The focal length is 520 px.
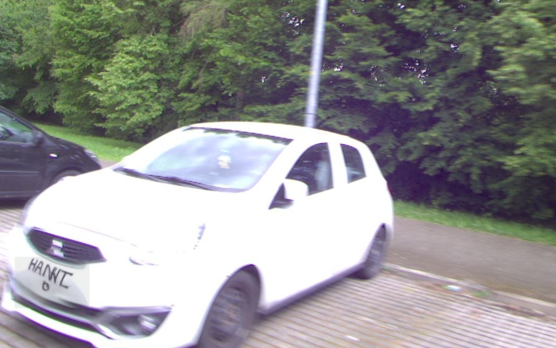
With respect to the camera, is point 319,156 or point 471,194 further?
point 471,194

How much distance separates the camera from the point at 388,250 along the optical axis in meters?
5.96

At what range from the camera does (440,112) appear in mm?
13081

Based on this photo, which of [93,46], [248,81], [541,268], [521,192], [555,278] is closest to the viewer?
[555,278]

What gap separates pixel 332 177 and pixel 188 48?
17550 millimetres

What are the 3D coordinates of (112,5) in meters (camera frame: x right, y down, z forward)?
(-6.06, -6.00, 19.87)

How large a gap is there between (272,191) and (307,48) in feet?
34.6

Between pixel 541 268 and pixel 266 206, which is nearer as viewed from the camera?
pixel 266 206

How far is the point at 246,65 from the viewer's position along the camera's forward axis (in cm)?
1495

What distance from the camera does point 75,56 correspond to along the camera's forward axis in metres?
28.7

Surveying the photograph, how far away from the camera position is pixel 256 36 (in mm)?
14581

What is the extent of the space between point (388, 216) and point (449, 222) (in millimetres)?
4477

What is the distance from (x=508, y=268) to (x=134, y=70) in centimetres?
1801

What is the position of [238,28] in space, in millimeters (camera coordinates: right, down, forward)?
(-1169, -4216, 15806)

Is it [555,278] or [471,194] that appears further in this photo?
[471,194]

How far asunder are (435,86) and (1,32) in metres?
39.3

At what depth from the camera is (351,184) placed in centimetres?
483

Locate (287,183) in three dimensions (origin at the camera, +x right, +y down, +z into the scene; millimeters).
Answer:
(84, 67, 4098)

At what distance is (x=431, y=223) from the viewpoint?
881cm

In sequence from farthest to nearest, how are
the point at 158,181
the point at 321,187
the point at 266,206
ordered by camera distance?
the point at 321,187, the point at 158,181, the point at 266,206

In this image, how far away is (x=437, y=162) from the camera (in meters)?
11.8

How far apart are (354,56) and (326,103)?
1281 millimetres

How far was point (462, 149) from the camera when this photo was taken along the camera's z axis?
36.7 ft
